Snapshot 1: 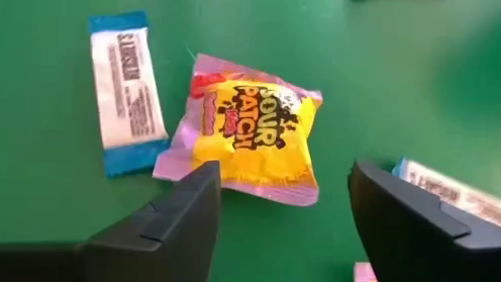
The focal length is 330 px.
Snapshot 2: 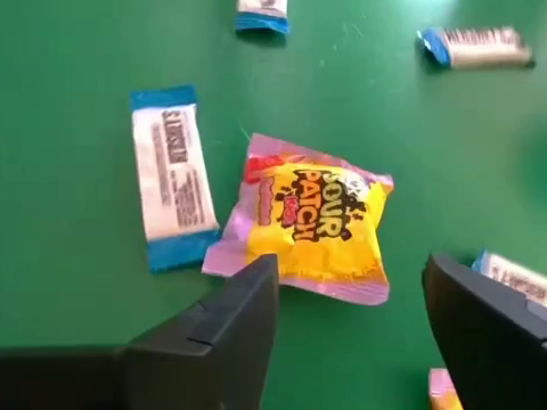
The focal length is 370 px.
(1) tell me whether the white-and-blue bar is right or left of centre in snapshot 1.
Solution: left
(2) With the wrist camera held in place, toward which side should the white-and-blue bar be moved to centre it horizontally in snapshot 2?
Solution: right
